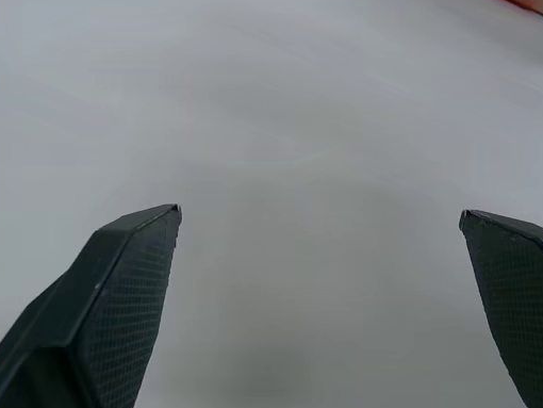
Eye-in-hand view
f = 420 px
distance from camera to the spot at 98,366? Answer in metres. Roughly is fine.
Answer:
0.06 metres.
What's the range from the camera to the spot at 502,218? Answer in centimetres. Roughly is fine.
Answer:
9 centimetres.
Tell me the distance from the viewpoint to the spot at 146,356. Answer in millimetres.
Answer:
80 millimetres.
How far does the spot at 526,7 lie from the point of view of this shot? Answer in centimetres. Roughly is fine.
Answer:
24 centimetres.
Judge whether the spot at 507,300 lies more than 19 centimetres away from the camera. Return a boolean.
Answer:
False
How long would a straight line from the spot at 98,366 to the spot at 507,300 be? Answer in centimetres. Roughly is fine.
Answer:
7 centimetres.
